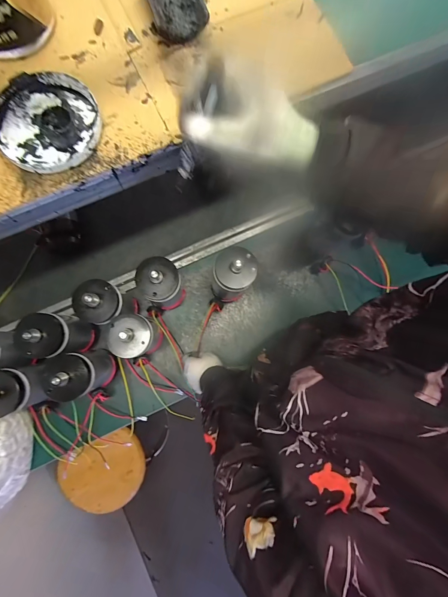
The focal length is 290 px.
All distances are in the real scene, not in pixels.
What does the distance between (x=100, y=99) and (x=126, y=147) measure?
0.072 meters

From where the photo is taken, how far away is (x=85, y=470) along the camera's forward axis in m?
0.932

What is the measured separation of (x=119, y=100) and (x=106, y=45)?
0.278ft

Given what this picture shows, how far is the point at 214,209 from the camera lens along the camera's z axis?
0.797 meters

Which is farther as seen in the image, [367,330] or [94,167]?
[367,330]

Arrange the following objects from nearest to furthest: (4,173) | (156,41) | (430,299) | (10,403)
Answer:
(430,299), (4,173), (156,41), (10,403)

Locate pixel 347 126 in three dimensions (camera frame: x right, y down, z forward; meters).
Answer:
(0.123, -0.172, 0.294)

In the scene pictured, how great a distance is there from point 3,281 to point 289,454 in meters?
0.866

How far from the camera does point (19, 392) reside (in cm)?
49.6

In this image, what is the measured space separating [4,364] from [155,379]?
1.027ft

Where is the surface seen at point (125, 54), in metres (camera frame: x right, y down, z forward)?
(-0.126, -0.310, 0.361)

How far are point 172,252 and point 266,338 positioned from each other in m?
0.337

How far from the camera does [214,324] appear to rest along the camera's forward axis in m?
0.727

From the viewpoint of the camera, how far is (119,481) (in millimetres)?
933

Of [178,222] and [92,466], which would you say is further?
[92,466]

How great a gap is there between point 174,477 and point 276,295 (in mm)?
1246

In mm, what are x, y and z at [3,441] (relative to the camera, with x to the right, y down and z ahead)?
(-445, 289, 553)

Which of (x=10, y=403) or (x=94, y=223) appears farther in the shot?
(x=94, y=223)

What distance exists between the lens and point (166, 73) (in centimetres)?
35.9

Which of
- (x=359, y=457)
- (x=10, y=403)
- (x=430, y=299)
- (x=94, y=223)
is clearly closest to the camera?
(x=359, y=457)

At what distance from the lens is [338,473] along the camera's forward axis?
238 millimetres

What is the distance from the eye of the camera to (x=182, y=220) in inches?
30.45

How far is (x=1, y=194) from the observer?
0.312 meters
